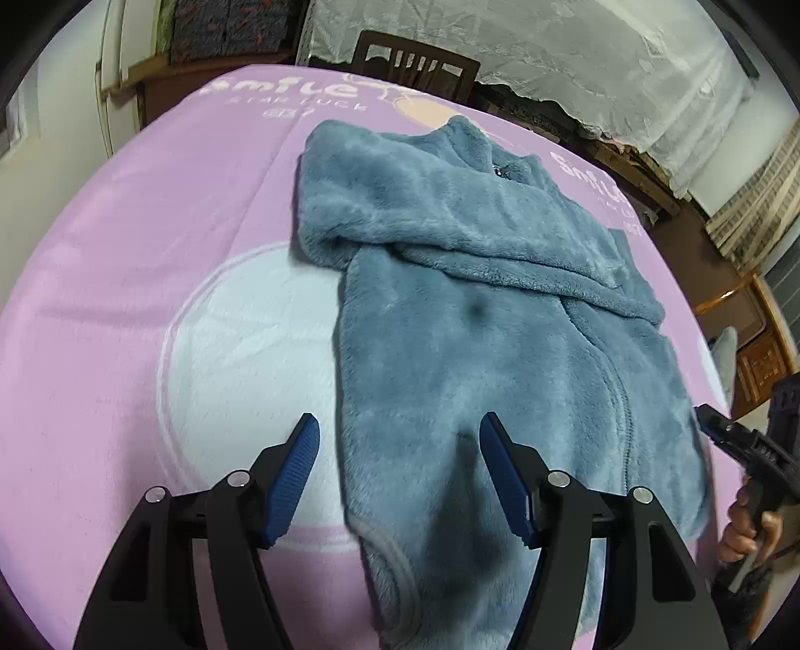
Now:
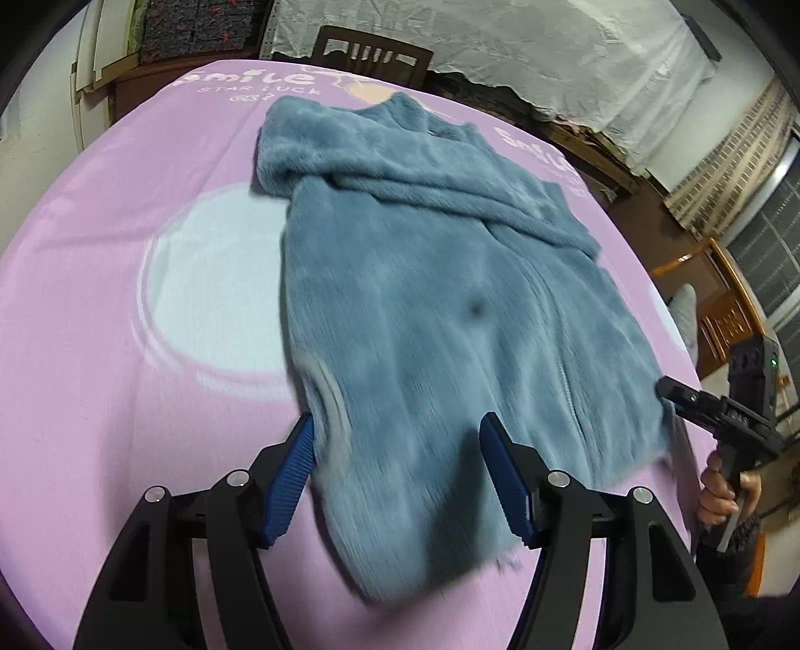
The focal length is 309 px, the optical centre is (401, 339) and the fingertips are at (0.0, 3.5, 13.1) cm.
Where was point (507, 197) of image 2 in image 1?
[587, 267]
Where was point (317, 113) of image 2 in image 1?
[369, 147]
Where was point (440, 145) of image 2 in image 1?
[513, 193]
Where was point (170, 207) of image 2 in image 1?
[191, 275]
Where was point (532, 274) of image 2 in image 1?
[603, 358]
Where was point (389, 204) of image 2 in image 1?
[463, 282]
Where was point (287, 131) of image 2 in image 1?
[334, 172]
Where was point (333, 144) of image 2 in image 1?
[394, 198]
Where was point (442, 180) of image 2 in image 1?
[522, 252]
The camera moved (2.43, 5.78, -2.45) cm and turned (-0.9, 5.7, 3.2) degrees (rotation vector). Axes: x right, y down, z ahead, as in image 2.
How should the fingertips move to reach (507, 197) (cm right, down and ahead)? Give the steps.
In image 1: (587, 267)
Lens distortion: too large to triangulate
Depth ≈ 23.9 cm
Right of the camera ≈ 9.4 cm
Down from the camera ≈ -12.4 cm
From the fingertips = (right, down, depth) - fingertips = (9.4, -12.4, 23.9) - (0.0, 3.5, 13.1) = (9.4, -15.9, 10.8) cm
Between the fingers? no
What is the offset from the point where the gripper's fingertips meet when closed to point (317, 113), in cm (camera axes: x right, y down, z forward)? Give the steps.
In image 1: (369, 147)
Lens distortion: too large to triangulate
Depth ≈ 20.3 cm
Right of the camera ≈ -7.1 cm
Down from the camera ≈ -19.2 cm
From the fingertips = (right, down, depth) - fingertips = (-7.1, -19.2, 20.3) - (0.0, 3.5, 13.1) = (-7.1, -22.7, 7.2) cm
Between the fingers? no
